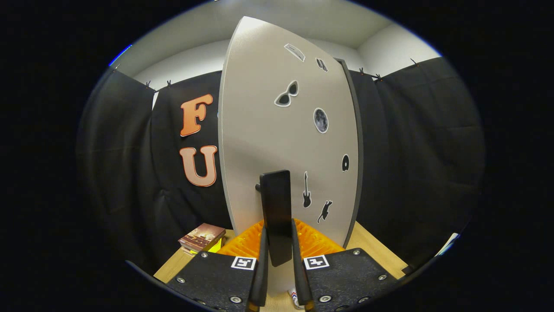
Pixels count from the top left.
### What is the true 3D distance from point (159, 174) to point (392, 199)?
1656 millimeters

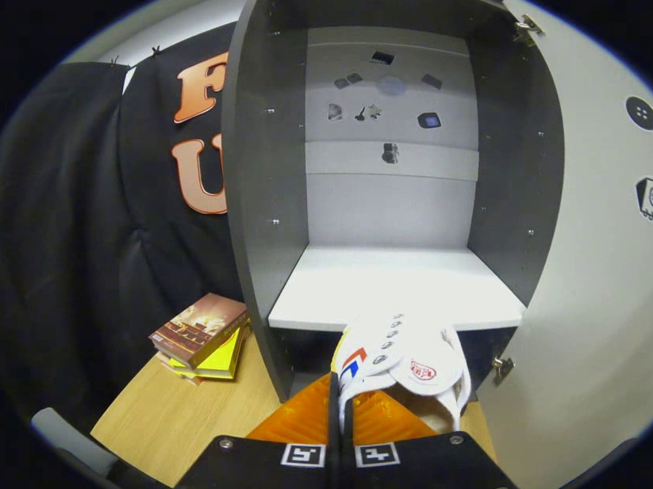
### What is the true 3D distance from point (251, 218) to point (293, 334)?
234 millimeters

